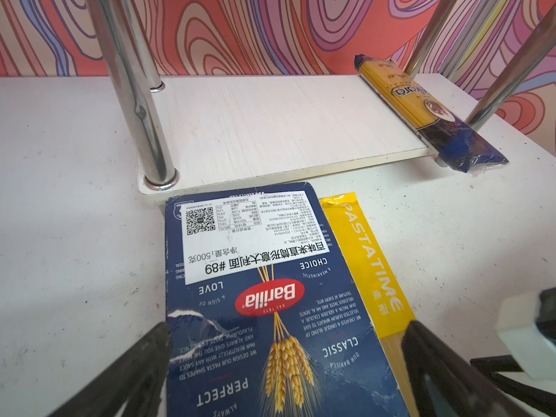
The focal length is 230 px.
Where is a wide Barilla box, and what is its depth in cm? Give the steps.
Position in the image: (278, 348)
Endpoints: (166, 301), (360, 299)
Size in the image = √((360 - 166)² + (301 - 299)²) = 194 px
Real size ≈ 13.9 cm
Depth = focal length · real size / size in the image = 230 · 13.9 / 194 = 16.5 cm
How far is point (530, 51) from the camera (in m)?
0.301
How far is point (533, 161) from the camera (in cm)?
48.8
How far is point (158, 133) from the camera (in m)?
0.186
